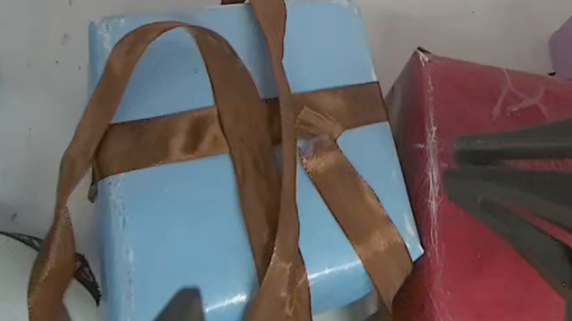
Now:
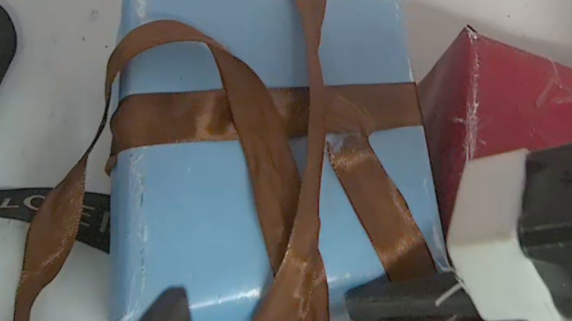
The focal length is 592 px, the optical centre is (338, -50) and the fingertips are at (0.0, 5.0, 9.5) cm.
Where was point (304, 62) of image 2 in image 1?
[271, 75]
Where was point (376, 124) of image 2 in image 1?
[344, 127]
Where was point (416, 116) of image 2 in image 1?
[383, 114]
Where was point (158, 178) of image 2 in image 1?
[139, 202]
